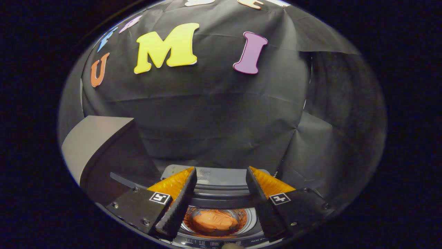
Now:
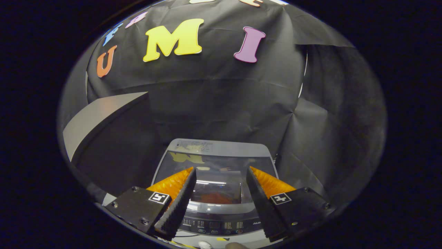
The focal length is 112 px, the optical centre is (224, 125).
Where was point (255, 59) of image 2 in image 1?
[256, 70]
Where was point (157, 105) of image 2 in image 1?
[151, 121]
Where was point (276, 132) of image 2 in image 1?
[278, 148]
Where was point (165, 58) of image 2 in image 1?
[157, 69]
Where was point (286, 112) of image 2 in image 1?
[289, 128]
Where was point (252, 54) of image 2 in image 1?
[253, 64]
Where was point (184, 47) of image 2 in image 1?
[178, 57]
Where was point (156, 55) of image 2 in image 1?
[148, 66]
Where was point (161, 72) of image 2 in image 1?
[154, 86]
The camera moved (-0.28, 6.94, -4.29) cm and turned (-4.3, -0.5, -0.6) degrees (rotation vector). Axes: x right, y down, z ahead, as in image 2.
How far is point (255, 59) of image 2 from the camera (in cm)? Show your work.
Match in image 1: (256, 70)
Lens distortion: too large to triangulate
Depth by eye ~ 47.2 cm
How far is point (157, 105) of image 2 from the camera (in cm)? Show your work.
Match in image 1: (151, 121)
Lens distortion: too large to triangulate
Depth by eye ~ 58.9 cm
